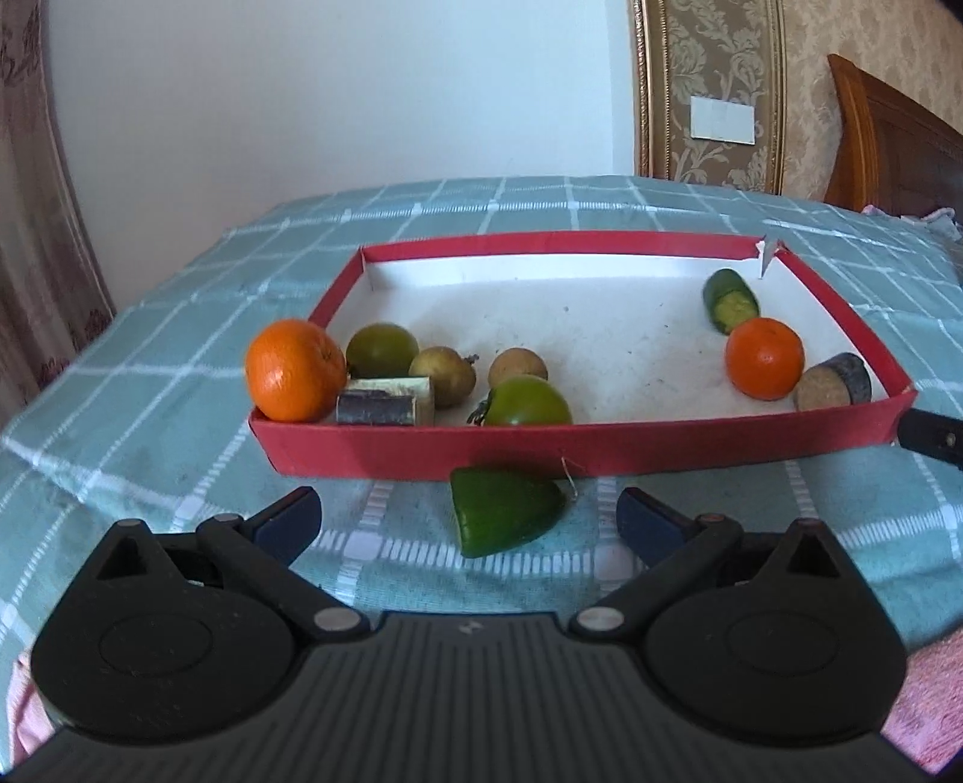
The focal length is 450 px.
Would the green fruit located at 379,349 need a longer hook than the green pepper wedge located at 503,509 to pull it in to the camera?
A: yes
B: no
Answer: A
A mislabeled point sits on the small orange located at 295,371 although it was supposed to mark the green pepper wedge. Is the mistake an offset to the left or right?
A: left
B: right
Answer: A
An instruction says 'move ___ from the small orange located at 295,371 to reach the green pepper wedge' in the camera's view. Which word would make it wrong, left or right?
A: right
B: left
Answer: B
